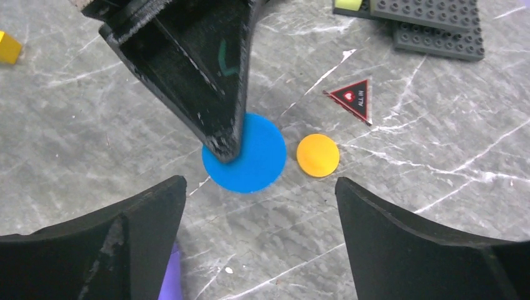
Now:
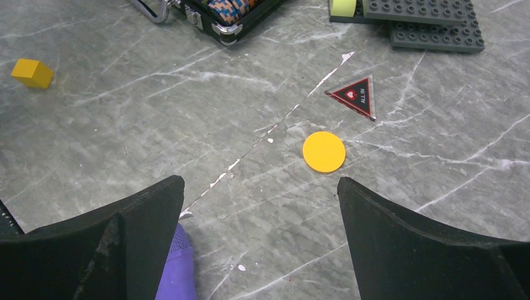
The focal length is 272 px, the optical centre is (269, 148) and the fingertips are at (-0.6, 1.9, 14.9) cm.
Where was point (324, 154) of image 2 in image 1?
[318, 157]
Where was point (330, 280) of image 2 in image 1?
[315, 285]
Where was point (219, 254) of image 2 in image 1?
[206, 256]
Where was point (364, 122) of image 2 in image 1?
[360, 126]
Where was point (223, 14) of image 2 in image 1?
out of view
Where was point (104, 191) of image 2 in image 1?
[84, 185]
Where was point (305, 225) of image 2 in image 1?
[295, 230]
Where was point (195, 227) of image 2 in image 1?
[182, 227]
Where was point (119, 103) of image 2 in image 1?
[101, 88]
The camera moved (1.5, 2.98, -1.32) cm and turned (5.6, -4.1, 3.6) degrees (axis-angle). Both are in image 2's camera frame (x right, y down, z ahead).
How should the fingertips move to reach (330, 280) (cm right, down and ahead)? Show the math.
Same point in image 1: (315, 285)
Lens distortion: small
Corrected for the turn = (315, 285) rotated by (-5.6, 4.1, -3.6) degrees = (349, 319)
Disparity in y = 319 - 280 = 39 px
Pixels from centre = 319 - 148 = 171 px
Depth = (focal length * move down - pixels from centre * move ahead) / disparity = (272 * 2.98 - 171 * (-1.32)) / 39 = (810.56 - (-225.72)) / 39 = 1036.28 / 39 = 26.6 cm
Right of the camera = (x - centre x) * depth / focal length = (330 - 269) * 26.6 / 272 = 6.0 cm
Down from the camera = (y - centre y) * depth / focal length = (280 - 148) * 26.6 / 272 = 12.9 cm
From the fingertips = (right, down, depth) - fingertips = (6.0, 12.9, 26.6) - (-0.6, 1.9, 14.9) = (6.6, 11.0, 11.7) cm
Between the fingers? no
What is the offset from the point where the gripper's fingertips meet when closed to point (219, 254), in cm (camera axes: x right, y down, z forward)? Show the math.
Same point in image 1: (206, 256)
Lens distortion: small
Corrected for the turn = (206, 256) rotated by (-5.6, 4.1, -3.6) degrees = (232, 290)
Disparity in y = 290 - 254 = 36 px
Pixels from centre = 290 - 148 = 142 px
Depth = (focal length * move down - pixels from centre * move ahead) / disparity = (272 * 2.98 - 142 * (-1.32)) / 36 = (810.56 - (-187.44)) / 36 = 998 / 36 = 27.7 cm
Right of the camera = (x - centre x) * depth / focal length = (219 - 269) * 27.7 / 272 = -5.1 cm
Down from the camera = (y - centre y) * depth / focal length = (254 - 148) * 27.7 / 272 = 10.8 cm
From the fingertips = (right, down, depth) - fingertips = (-5.1, 10.8, 27.7) - (-0.6, 1.9, 14.9) = (-4.5, 8.9, 12.8) cm
Between the fingers? no
